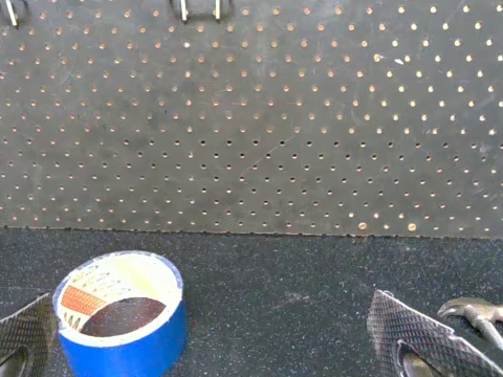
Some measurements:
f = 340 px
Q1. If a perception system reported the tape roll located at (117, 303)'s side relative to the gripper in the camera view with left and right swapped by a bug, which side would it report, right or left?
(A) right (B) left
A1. A

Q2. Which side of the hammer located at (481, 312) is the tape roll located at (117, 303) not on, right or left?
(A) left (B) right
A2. B

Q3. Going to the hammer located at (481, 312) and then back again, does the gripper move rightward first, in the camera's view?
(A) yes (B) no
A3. A

